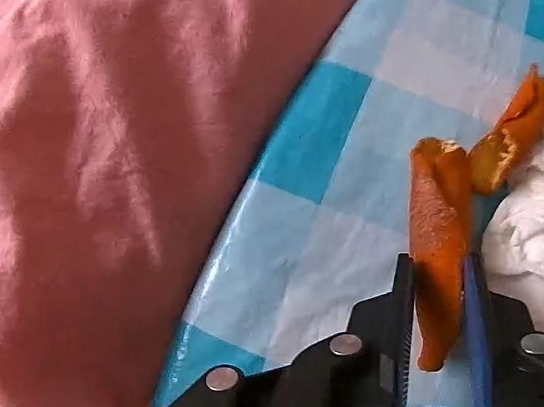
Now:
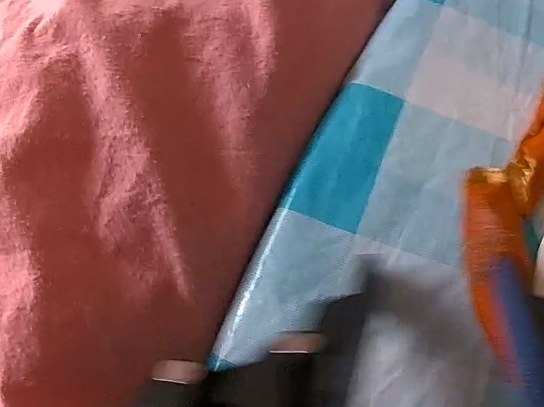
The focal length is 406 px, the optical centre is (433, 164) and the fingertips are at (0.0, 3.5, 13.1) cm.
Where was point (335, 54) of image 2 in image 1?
[308, 34]
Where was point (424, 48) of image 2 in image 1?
[393, 28]
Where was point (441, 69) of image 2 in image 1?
[409, 48]
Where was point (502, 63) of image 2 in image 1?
[471, 43]
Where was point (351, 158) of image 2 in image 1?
[319, 131]
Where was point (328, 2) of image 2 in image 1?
out of view
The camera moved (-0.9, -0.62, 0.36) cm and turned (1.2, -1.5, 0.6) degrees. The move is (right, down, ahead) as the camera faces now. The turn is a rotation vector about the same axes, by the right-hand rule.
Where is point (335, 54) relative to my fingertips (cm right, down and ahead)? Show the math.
Same point in image 1: (308, 34)
Lens distortion: too large to triangulate
Estimated depth ~ 15.0 cm
Right of the camera ~ -3.8 cm
Down from the camera ~ -4.3 cm
Offset = (right, down, depth) - fingertips = (-3.8, -4.3, 15.0) - (0.0, 3.5, 13.1) = (-3.8, -7.8, 1.9) cm
Between the fingers? no
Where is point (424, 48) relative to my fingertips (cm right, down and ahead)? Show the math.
Same point in image 1: (393, 28)
Lens distortion: too large to triangulate
Estimated depth ~ 16.4 cm
Right of the camera = (x - centre x) * depth / focal length = (424 - 433) * 16.4 / 406 = -0.4 cm
Down from the camera = (y - centre y) * depth / focal length = (48 - 164) * 16.4 / 406 = -4.7 cm
Offset = (right, down, depth) - fingertips = (-0.4, -4.7, 16.4) - (0.0, 3.5, 13.1) = (-0.4, -8.2, 3.3) cm
Between the fingers? no
